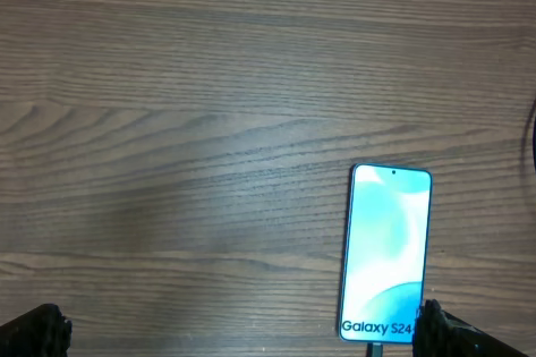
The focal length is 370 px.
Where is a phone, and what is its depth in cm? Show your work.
Pixel: (386, 234)
Endpoints: (377, 341), (392, 167)
Size in the image = √((392 - 377)² + (341 - 167)²) = 175 px
Physical size ≈ 15.7 cm
Distance = focal length · physical size / size in the image = 370 · 15.7 / 175 = 33.2 cm
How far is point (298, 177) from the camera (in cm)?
33.0
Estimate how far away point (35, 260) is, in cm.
30.4
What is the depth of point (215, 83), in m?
0.323
